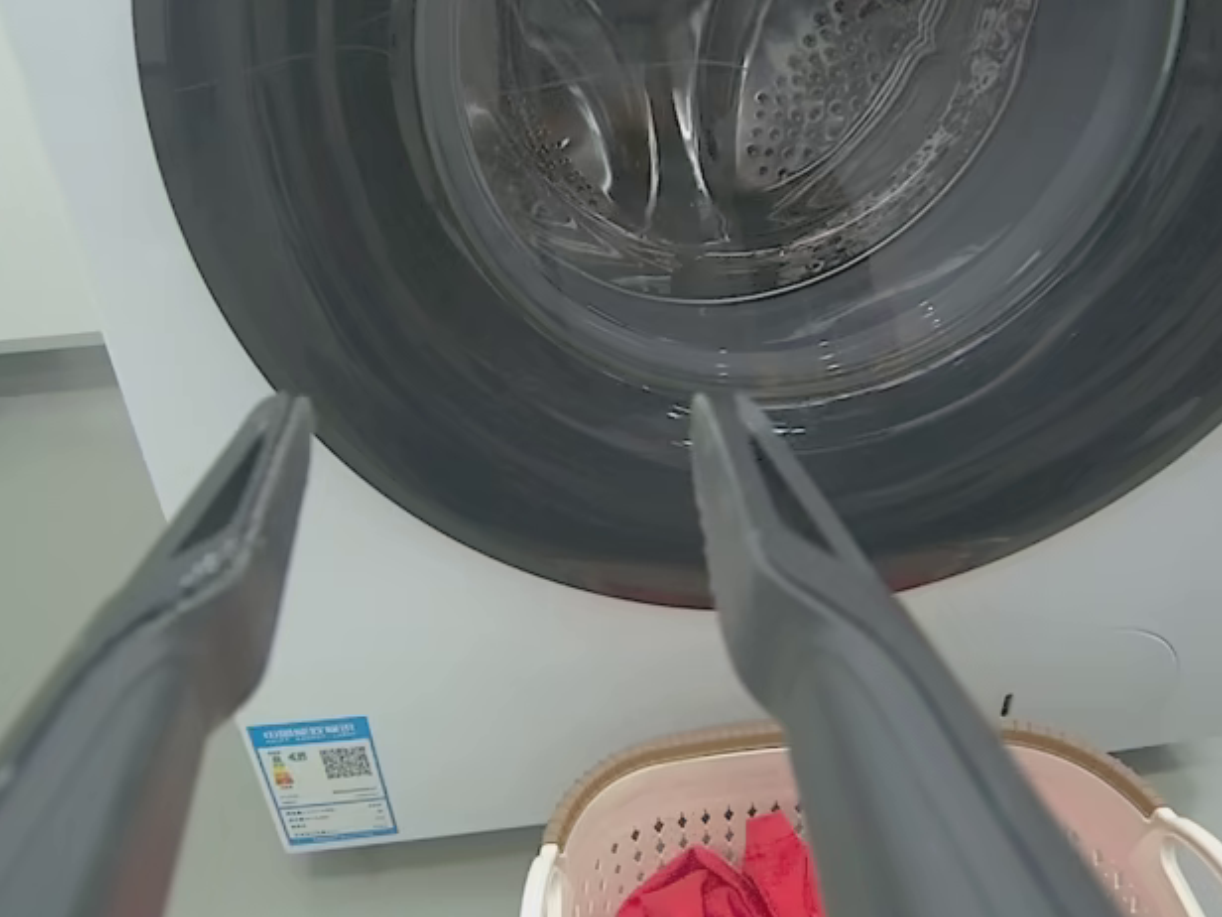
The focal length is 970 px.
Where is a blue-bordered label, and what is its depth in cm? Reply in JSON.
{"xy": [320, 769], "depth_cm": 57.7}
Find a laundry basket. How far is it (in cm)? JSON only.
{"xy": [673, 798], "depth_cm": 50.7}
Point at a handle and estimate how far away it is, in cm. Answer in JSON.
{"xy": [1175, 828], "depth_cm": 43.0}
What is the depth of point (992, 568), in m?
0.518
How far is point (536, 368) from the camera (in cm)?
43.0
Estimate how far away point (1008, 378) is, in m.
0.436
